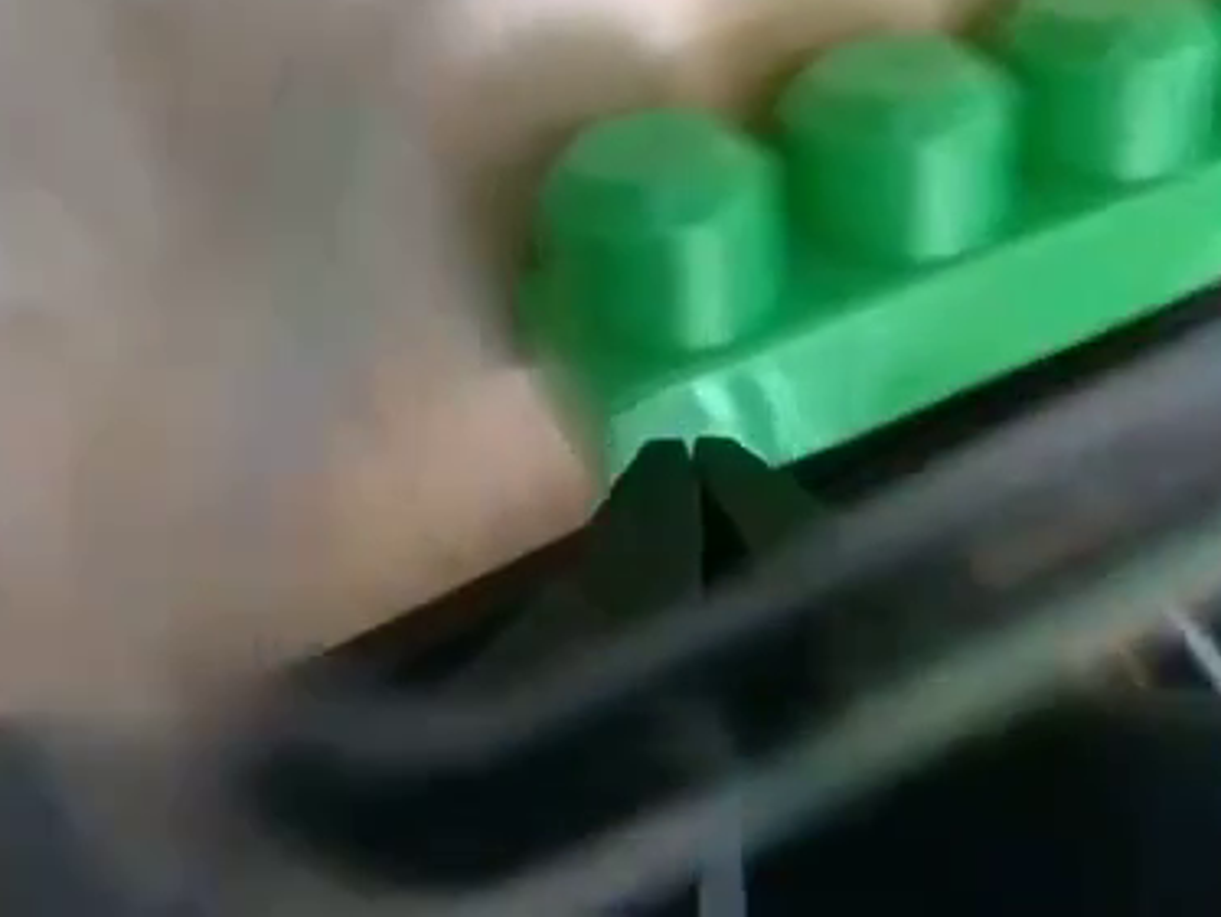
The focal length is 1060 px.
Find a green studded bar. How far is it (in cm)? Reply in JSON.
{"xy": [974, 200], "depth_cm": 12.7}
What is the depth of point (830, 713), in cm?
6.3
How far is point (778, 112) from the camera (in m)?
0.134
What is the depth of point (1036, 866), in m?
0.040
